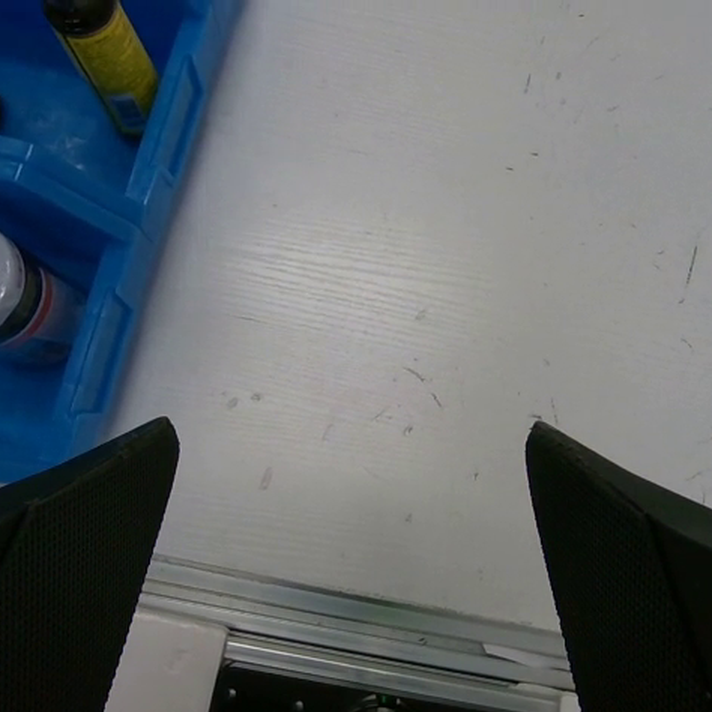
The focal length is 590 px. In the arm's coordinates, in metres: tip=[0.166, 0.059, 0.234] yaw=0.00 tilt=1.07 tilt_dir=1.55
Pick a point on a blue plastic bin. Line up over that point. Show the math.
Blue plastic bin: at (59, 131)
Where the gripper would land: (351, 461)
Gap right in the picture ≈ -0.202 m
Gap up in the picture ≈ 0.220 m
Picture right, in the arm's axes = (cos(yaw), sin(yaw)) = (cos(0.00), sin(0.00)) = (1.000, 0.000)
Picture up, in the arm's axes = (-sin(yaw), cos(yaw)) = (0.000, 1.000)
Move = gap right * picture right + gap up * picture up = -0.202 * (1.000, 0.000) + 0.220 * (0.000, 1.000) = (-0.202, 0.220) m
Target = tip + move = (0.166, 0.059) + (-0.202, 0.220) = (-0.036, 0.279) m
Distance to move = sqrt((-0.202)^2 + 0.220^2) = 0.299 m
Lined up to begin with (within 0.02 m)? 0.299 >= 0.02, so no
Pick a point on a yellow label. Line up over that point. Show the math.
Yellow label: at (111, 56)
Where the gripper would land: (351, 461)
Gap right in the picture ≈ -0.134 m
Gap up in the picture ≈ 0.215 m
Picture right, in the arm's axes = (cos(yaw), sin(yaw)) = (cos(0.00), sin(0.00)) = (1.000, 0.000)
Picture up, in the arm's axes = (-sin(yaw), cos(yaw)) = (0.000, 1.000)
Move = gap right * picture right + gap up * picture up = -0.134 * (1.000, 0.000) + 0.215 * (0.000, 1.000) = (-0.134, 0.215) m
Target = tip + move = (0.166, 0.059) + (-0.134, 0.215) = (0.032, 0.274) m
Distance to move = sqrt((-0.134)^2 + 0.215^2) = 0.253 m
Lined up to begin with (within 0.02 m)? 0.253 >= 0.02, so no
